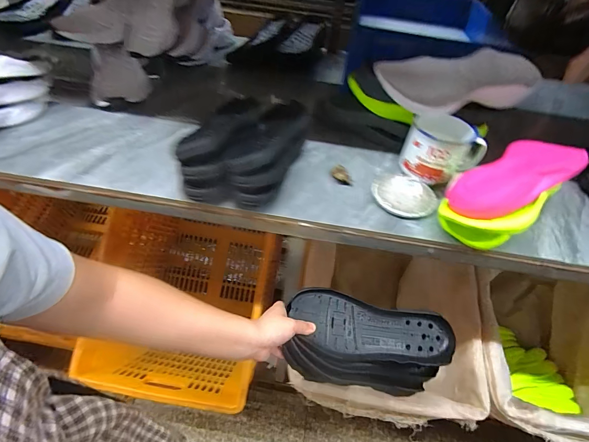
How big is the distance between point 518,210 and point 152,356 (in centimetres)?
108.4

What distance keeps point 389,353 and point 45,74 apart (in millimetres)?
813

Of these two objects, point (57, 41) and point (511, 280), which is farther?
point (511, 280)

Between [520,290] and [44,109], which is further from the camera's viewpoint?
[520,290]

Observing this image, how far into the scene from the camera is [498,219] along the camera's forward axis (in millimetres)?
433

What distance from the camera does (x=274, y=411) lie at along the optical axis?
44.75 inches

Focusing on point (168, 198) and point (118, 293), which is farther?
point (168, 198)

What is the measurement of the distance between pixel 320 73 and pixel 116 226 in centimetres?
74.4

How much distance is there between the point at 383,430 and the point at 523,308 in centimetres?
67.8

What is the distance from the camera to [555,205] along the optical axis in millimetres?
572

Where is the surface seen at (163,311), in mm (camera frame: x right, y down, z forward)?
(-160, 110, 384)

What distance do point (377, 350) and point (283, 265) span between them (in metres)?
0.890

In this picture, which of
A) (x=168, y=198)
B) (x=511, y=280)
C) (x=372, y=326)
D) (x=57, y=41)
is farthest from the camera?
(x=511, y=280)

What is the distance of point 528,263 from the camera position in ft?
1.604

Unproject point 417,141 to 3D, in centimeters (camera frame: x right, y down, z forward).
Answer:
(21.1, -13.7, 53.9)

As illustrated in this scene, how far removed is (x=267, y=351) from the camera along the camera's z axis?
460mm

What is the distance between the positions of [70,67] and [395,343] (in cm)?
117.7

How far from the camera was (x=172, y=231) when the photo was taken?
48.64 inches

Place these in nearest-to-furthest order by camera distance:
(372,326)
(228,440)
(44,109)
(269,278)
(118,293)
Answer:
1. (118,293)
2. (372,326)
3. (44,109)
4. (228,440)
5. (269,278)

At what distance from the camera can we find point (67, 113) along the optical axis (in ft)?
2.093

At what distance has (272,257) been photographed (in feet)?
4.756

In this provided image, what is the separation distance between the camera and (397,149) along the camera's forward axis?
0.643 metres

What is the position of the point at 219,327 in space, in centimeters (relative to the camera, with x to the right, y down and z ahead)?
(-9.9, 14.2, 41.8)
